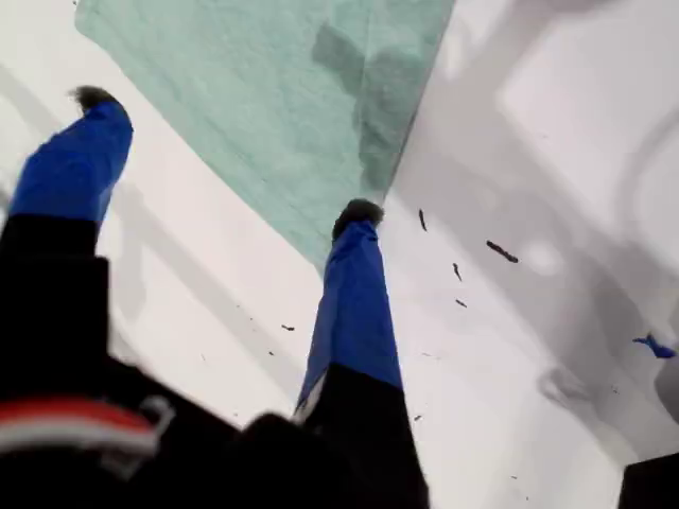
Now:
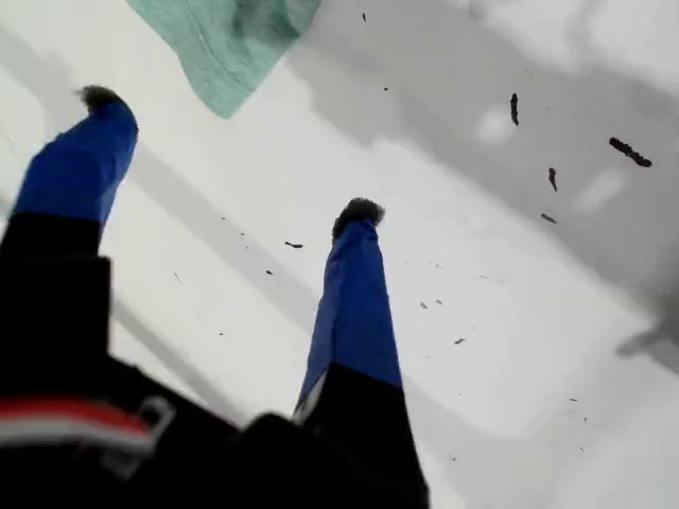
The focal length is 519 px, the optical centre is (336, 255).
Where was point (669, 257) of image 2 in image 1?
[558, 336]
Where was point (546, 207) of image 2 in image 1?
[464, 295]
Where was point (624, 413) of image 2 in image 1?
[556, 490]
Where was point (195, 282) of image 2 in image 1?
[214, 363]
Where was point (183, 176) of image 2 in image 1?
[211, 271]
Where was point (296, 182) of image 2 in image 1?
[290, 275]
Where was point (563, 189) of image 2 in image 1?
[473, 280]
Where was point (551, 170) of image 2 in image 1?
[462, 265]
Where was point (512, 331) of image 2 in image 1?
[456, 406]
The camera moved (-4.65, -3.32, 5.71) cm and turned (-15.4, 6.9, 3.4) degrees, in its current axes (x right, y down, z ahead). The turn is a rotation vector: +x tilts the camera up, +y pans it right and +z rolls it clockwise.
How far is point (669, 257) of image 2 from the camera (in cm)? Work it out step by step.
Same point in image 1: (558, 336)
Lens distortion: small
With the camera's turn undone = (558, 336) rotated by (15.4, -6.9, -3.4) degrees = (487, 184)
Shift in x = 487 − 669 = -182 px
Pixels from centre = 487 − 336 = 151 px
Depth = (focal length × move right − pixels from centre × move ahead) ÷ shift = (519 × (-4.65) − 151 × 5.71) ÷ (-182) = (-2413.35 − 862.21) ÷ (-182) = -3275.56 ÷ (-182) = 18.0 cm
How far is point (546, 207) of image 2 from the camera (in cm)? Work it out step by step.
Same point in image 1: (464, 295)
Lens distortion: small
With the camera's turn undone = (464, 295) rotated by (15.4, -6.9, -3.4) degrees = (399, 149)
Shift in x = 399 − 546 = -147 px
Pixels from centre = 399 − 336 = 63 px
Depth = (focal length × move right − pixels from centre × move ahead) ÷ shift = (519 × (-4.65) − 63 × 5.71) ÷ (-147) = (-2413.35 − 359.73) ÷ (-147) = -2773.08 ÷ (-147) = 18.9 cm
